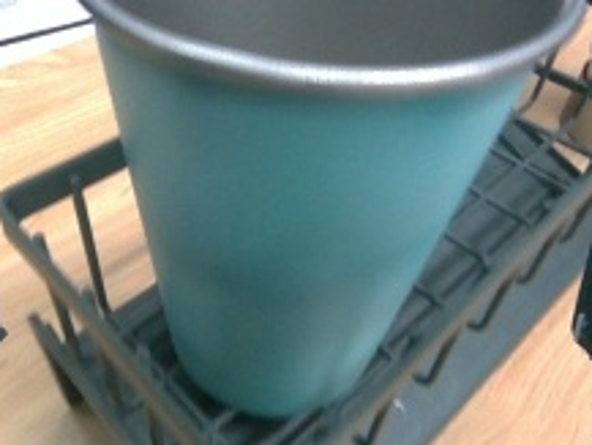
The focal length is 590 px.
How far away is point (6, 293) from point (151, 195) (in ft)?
0.519

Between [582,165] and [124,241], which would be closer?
[124,241]

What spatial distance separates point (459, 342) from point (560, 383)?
0.150 feet

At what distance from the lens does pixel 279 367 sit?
0.134 m

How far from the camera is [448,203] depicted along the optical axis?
0.108 meters

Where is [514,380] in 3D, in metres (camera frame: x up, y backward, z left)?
(-0.058, -0.231, -0.079)

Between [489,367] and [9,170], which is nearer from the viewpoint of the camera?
[489,367]

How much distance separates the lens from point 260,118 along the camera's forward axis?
0.077 meters

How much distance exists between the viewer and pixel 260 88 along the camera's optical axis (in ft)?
0.238

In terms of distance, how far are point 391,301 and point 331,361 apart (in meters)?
0.021

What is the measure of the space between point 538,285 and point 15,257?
0.215 m

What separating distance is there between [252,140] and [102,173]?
8.0 centimetres

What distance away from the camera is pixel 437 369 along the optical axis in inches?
6.40

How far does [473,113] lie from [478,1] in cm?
4.9

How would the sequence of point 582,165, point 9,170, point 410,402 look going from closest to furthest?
point 410,402 → point 9,170 → point 582,165

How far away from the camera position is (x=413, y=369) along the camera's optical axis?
0.378ft

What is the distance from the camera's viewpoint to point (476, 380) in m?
0.213

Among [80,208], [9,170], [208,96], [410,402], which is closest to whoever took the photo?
[208,96]

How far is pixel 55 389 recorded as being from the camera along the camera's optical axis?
20.7cm

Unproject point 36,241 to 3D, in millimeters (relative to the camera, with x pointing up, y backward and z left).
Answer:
(-4, -125, 57)

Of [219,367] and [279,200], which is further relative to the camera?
[219,367]

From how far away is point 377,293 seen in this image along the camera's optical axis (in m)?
0.120

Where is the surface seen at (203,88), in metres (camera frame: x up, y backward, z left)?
(0.017, -0.076, 0.012)
